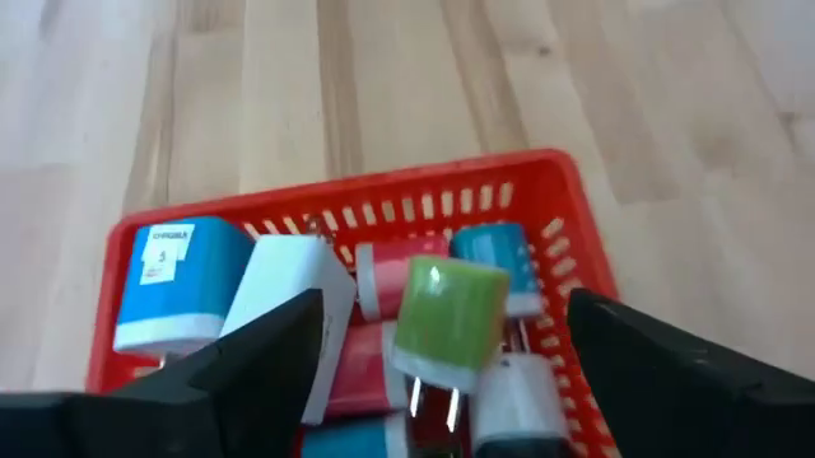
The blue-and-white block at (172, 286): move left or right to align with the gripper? right
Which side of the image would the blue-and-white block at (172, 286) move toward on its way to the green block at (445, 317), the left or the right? right
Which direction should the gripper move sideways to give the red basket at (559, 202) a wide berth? left
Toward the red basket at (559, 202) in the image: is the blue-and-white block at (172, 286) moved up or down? up
